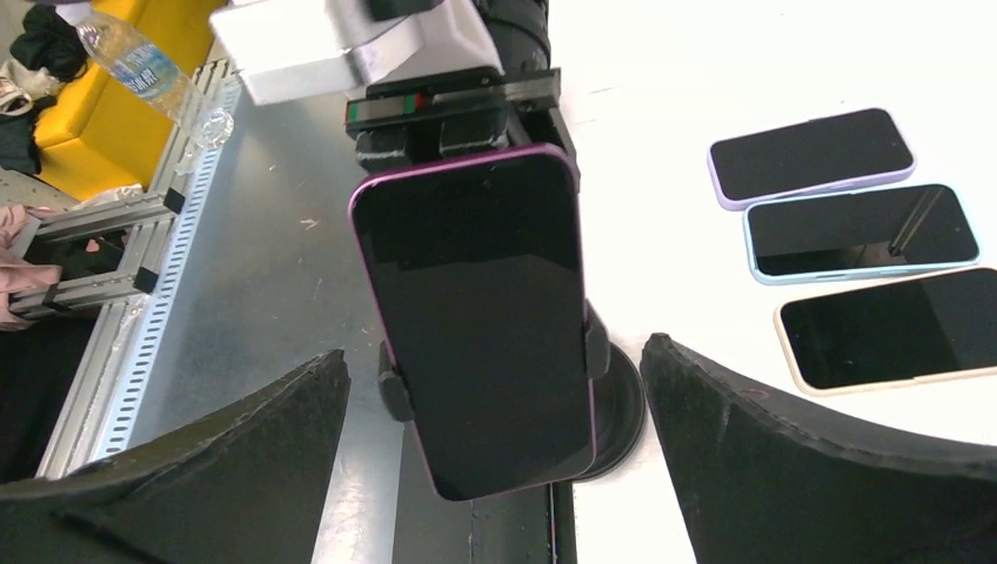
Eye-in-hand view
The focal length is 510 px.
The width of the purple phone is 2.8 inches.
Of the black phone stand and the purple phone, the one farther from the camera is the black phone stand.
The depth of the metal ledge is 25.0 inches.
